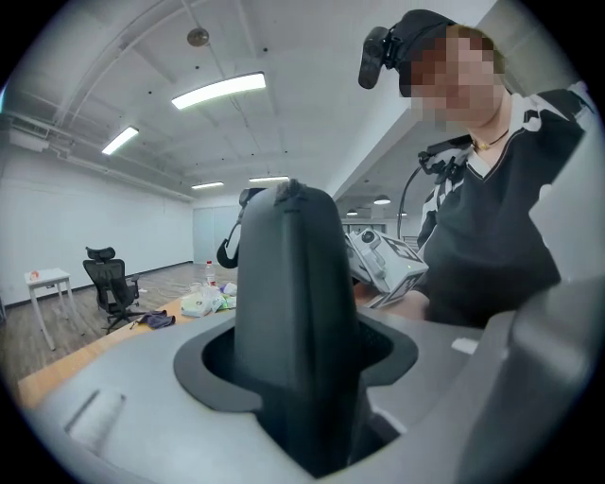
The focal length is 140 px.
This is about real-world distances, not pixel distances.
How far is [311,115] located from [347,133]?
3.364ft

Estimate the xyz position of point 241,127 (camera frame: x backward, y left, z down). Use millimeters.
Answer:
(-2694, 1317, -2630)

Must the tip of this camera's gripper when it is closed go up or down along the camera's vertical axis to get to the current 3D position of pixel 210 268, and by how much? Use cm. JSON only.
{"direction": "down", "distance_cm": 13.3}

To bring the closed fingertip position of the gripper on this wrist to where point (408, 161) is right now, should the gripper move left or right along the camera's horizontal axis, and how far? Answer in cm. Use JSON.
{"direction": "right", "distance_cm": 325.1}

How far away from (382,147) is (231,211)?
205.68 inches

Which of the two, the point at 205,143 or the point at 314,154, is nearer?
the point at 205,143

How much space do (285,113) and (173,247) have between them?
18.447 feet

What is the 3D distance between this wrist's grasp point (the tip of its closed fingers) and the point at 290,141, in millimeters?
4247

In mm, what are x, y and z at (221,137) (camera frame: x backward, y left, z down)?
(-2935, 1950, -2617)

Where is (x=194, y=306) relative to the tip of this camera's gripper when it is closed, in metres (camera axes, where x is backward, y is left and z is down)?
(-0.439, 0.496, 0.262)

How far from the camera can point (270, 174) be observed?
5.259 metres

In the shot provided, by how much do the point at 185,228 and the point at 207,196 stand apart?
161.3 cm

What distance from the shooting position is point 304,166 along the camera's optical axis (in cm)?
473.4

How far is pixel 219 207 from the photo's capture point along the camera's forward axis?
16.988ft

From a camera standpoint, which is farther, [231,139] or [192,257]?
[192,257]

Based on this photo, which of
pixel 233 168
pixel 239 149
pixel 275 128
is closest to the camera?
pixel 275 128

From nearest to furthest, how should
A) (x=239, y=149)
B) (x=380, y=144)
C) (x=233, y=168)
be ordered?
(x=380, y=144), (x=239, y=149), (x=233, y=168)

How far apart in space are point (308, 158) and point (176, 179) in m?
4.736

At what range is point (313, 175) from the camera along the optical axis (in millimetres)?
5248

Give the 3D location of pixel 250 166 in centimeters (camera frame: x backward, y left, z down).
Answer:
(-460.0, 169.9, -258.6)

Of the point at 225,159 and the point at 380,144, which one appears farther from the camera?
the point at 225,159

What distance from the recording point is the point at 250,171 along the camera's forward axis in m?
4.952

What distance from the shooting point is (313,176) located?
5329 millimetres

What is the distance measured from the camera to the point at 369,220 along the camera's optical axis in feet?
20.925

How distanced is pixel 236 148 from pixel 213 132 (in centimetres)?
89.6

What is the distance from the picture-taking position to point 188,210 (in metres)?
5.138

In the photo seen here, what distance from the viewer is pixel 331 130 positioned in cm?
290.7
